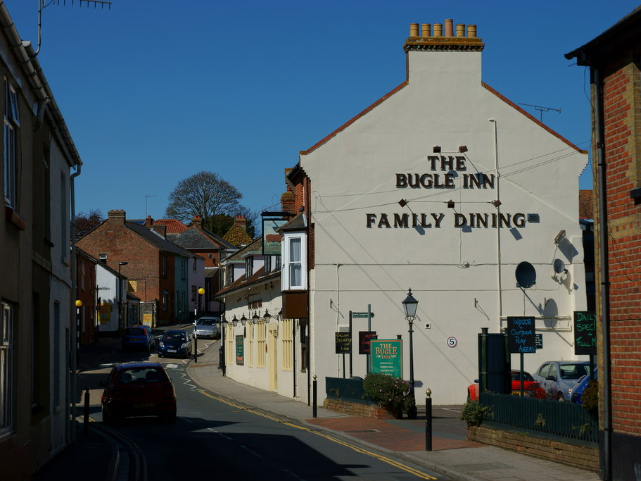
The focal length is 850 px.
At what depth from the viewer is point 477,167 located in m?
30.0

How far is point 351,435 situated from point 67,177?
8.87m

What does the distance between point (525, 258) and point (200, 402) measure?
13124 mm

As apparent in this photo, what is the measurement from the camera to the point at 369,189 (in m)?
29.7

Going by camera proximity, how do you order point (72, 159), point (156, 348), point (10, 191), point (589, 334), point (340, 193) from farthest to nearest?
point (156, 348), point (340, 193), point (72, 159), point (589, 334), point (10, 191)

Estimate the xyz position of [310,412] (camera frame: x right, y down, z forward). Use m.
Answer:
(-0.31, 5.44, 27.08)

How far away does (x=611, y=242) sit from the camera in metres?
12.7

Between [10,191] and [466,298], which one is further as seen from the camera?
[466,298]

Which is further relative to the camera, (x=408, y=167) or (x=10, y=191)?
(x=408, y=167)

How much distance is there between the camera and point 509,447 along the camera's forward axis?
16608 mm

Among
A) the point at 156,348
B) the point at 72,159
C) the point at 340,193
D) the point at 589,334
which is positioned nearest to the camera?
the point at 589,334

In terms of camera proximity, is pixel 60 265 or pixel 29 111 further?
pixel 60 265

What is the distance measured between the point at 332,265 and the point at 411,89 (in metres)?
6.73

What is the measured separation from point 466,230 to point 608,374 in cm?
1745

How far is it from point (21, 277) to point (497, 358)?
10547 millimetres

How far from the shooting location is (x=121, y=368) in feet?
78.1

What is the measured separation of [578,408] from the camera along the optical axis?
14.2 m

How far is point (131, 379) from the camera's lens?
23377 millimetres

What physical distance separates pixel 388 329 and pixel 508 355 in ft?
35.9

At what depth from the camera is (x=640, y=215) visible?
12.0 metres

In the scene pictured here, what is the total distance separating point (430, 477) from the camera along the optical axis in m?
14.0

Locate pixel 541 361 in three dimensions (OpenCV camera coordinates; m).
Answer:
(7.68, 4.21, 29.78)

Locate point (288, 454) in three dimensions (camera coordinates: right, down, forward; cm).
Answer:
(-64, 424, 1693)
